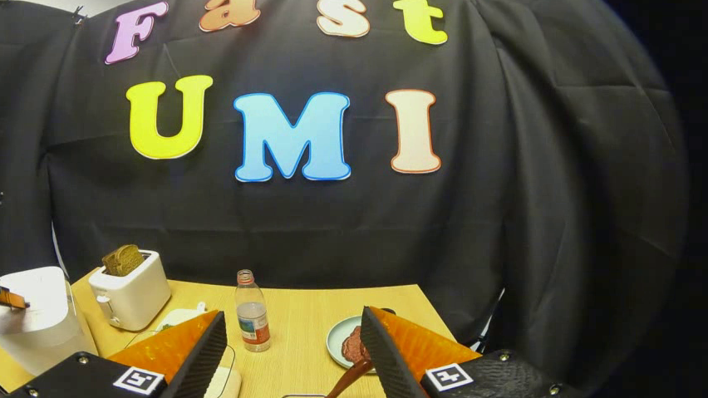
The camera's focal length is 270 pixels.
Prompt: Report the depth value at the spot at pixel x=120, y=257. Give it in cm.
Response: Approximately 41.7 centimeters.

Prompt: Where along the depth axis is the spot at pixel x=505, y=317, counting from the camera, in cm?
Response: 72.9 centimeters or so.

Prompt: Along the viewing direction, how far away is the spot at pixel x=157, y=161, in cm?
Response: The camera is 66.8 centimeters from the spot at pixel x=157, y=161.

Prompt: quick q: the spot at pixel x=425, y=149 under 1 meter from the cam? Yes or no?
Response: yes

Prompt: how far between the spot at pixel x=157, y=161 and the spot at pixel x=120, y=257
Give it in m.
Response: 0.399 meters or so.

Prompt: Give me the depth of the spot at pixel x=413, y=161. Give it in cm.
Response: 82.9 centimeters.

